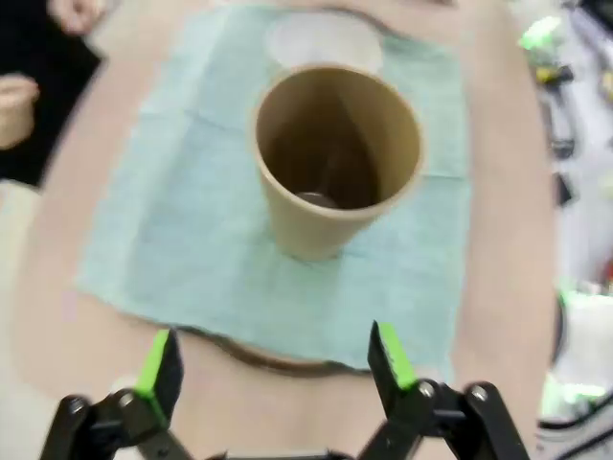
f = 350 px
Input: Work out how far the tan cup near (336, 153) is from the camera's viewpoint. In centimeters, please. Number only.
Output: 25.2
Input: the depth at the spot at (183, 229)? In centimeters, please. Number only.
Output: 30.4
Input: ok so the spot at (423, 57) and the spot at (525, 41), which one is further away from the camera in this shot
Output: spot at (525, 41)
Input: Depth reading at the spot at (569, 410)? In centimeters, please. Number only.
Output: 40.3
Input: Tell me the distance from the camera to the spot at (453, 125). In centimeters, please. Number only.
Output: 34.5
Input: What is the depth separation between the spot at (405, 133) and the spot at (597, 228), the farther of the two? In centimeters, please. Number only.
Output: 34.4
